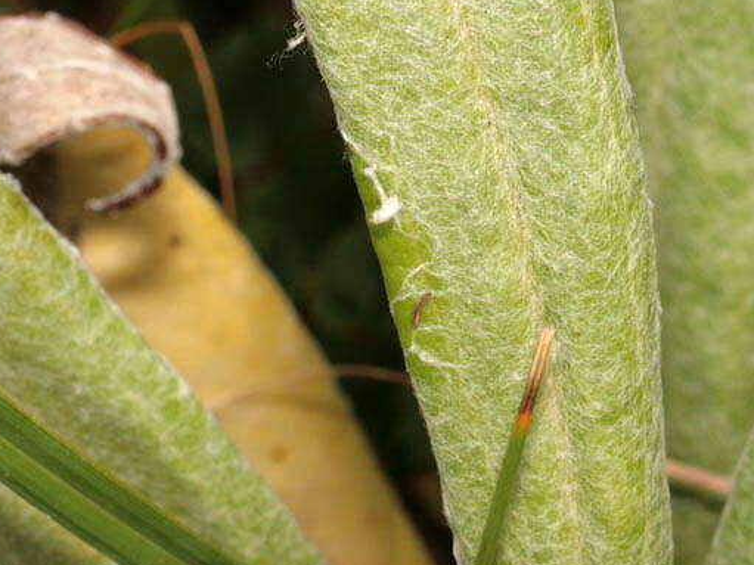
### please estimate depth for the brown twig at (x=205, y=95)
Answer in inches.
~5.7 inches

